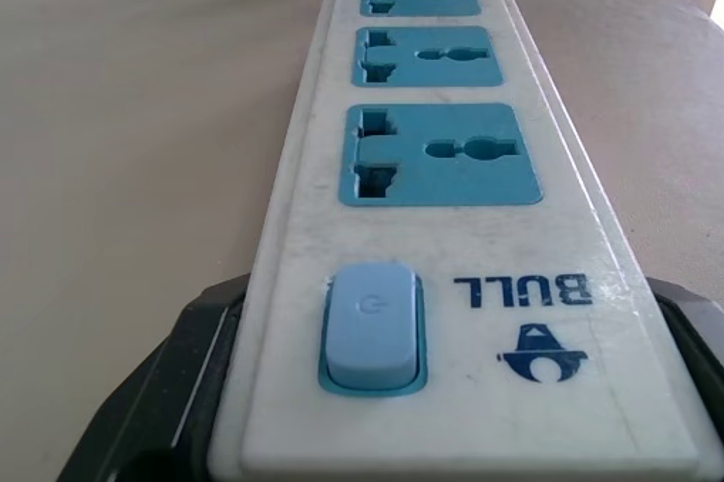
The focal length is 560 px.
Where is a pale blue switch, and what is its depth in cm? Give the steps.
Pixel: (373, 306)
Opposite edges: (327, 327), (417, 327)
Span in pixels = 417 - 327 = 90 px
Physical span ≈ 1.0 cm
Distance = focal length × physical span / span in pixels = 560 × 1.0 / 90 = 6.2 cm
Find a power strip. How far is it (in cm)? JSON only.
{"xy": [458, 391], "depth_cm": 6.3}
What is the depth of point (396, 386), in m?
0.063
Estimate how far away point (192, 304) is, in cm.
7.7
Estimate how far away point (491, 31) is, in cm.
14.1
